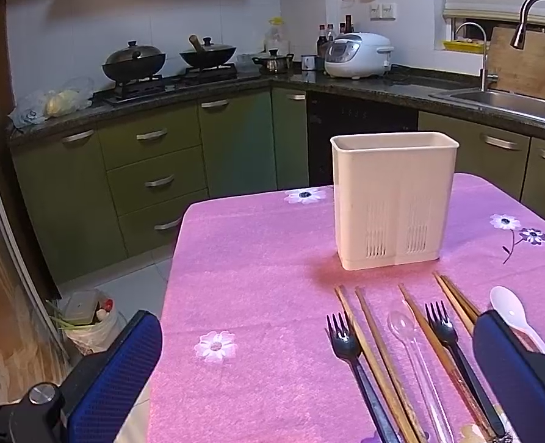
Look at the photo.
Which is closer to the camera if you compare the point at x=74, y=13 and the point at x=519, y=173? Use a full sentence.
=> Of the point at x=519, y=173 and the point at x=74, y=13, the one nearer the lens is the point at x=519, y=173.
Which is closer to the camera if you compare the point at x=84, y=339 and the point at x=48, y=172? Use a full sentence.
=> Of the point at x=48, y=172 and the point at x=84, y=339, the one nearer the lens is the point at x=84, y=339.
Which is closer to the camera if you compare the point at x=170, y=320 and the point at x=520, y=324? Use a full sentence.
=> Of the point at x=520, y=324 and the point at x=170, y=320, the one nearer the lens is the point at x=520, y=324.
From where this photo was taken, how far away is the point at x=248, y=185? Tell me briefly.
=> The depth at the point at x=248, y=185 is 77.3 inches.
